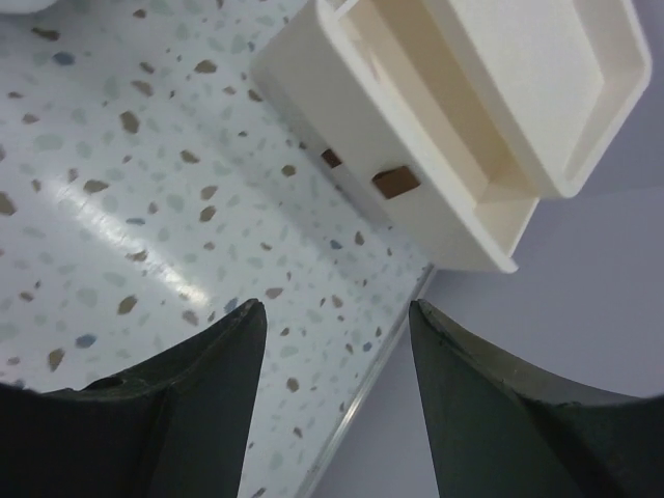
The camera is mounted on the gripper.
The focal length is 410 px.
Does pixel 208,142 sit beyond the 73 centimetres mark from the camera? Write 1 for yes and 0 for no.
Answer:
0
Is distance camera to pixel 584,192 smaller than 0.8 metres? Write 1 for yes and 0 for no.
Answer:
1
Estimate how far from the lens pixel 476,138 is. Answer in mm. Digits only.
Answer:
398
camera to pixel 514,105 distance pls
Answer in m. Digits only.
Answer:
0.322
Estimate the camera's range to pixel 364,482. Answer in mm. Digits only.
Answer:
499
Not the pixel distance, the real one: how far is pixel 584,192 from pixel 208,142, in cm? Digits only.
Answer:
51.0
